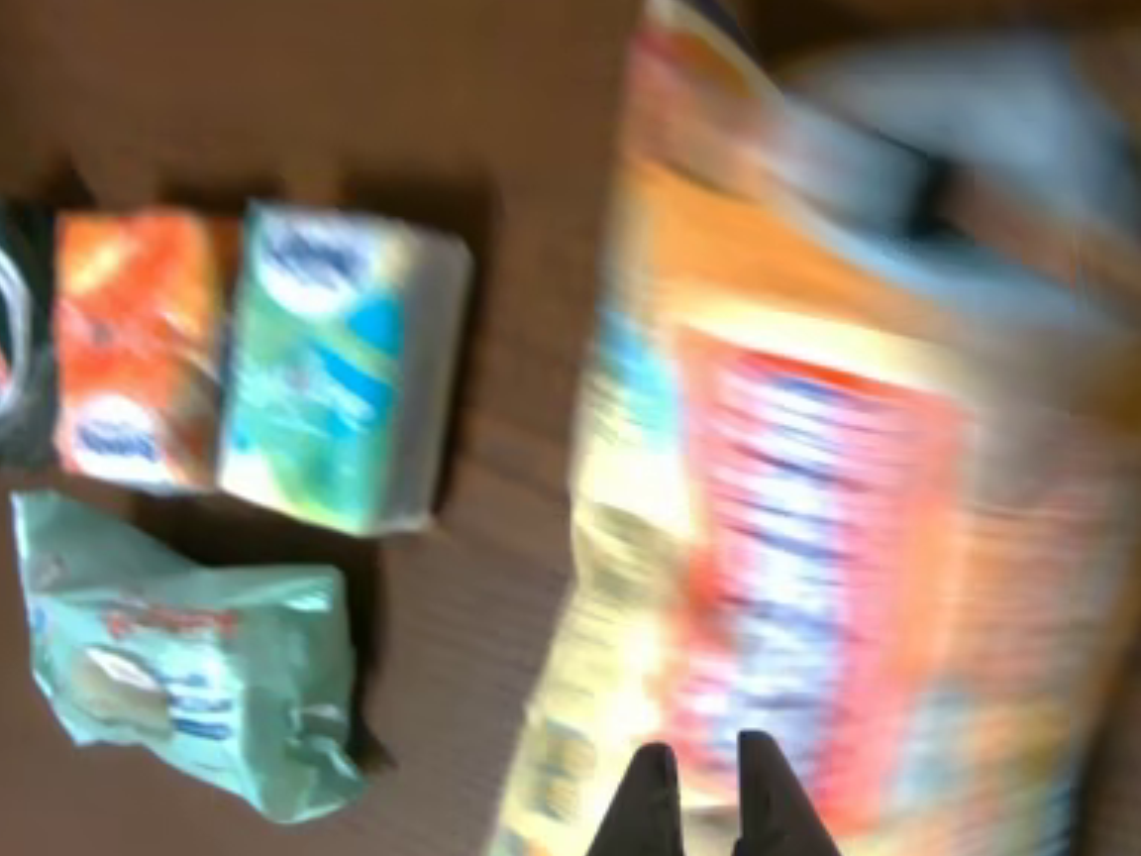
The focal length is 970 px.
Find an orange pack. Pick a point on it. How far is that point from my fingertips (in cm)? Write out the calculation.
Where the fingertips would meet: at (678, 817), depth ≈ 9.5 cm
Orange pack: at (138, 260), depth ≈ 25.5 cm
Forward = object depth − fingertip depth = 25.5 − 9.5 = 16.0 cm
Right of the fingertips ≈ -14.4 cm
Down from the fingertips ≈ -8.9 cm
Straight-line distance = √(forward² + right² + down²) = √(16.0² + (-14.4)² + (-8.9)²) = 23.3 cm
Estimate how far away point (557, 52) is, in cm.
23.4
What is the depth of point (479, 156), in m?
0.244
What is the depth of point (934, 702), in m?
0.179
